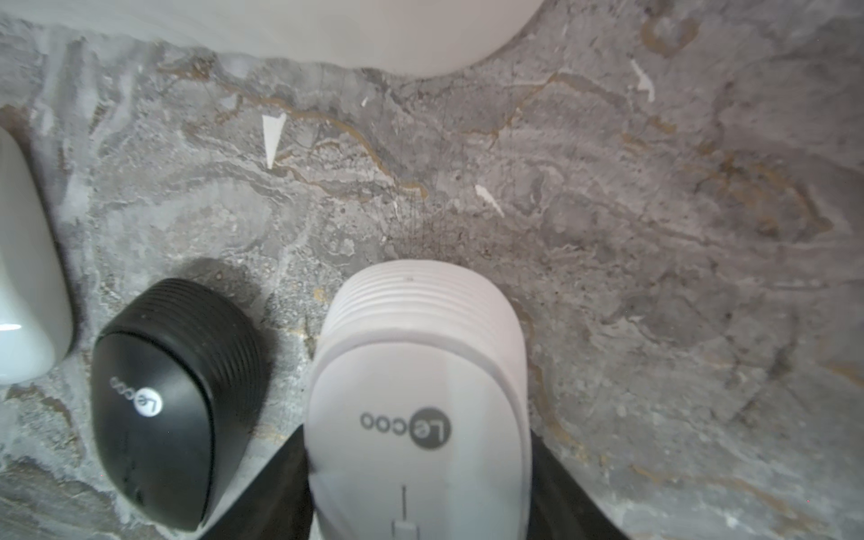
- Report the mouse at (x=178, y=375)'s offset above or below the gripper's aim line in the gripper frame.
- 0.6 inches up.
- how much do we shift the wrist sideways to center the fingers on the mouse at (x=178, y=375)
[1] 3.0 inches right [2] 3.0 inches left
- [2]
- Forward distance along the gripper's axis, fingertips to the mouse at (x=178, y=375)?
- 0.4 inches.
